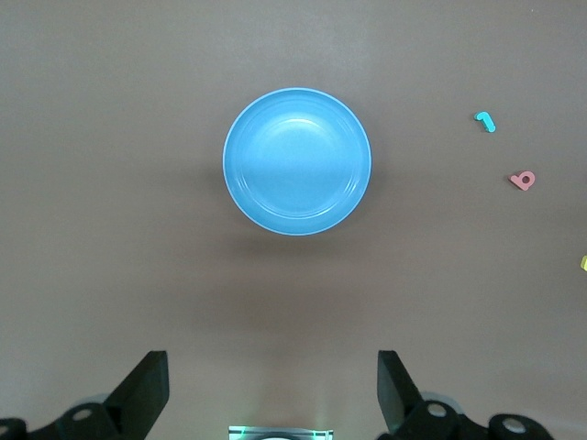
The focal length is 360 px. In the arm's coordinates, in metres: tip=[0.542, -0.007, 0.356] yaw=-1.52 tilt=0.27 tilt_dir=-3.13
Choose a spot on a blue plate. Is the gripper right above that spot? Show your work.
Blue plate: at (296, 162)
Spot straight below the gripper: (291, 179)
Gap right in the image ~ 0.008 m
Gap up in the image ~ 0.023 m
Image right, in the arm's axes = (cos(yaw), sin(yaw)) = (cos(-1.52), sin(-1.52)) = (0.051, -0.999)
Image up, in the arm's axes = (-sin(yaw), cos(yaw)) = (0.999, 0.051)
Move = gap right * image right + gap up * image up = 0.008 * (0.051, -0.999) + 0.023 * (0.999, 0.051) = (0.023, -0.007) m
Target = tip + move = (0.542, -0.007) + (0.023, -0.007) = (0.565, -0.014) m
Distance to move = sqrt(0.023**2 + (-0.007)**2) = 0.024 m
Lined up (within 0.02 m)? 0.024 >= 0.02, so no
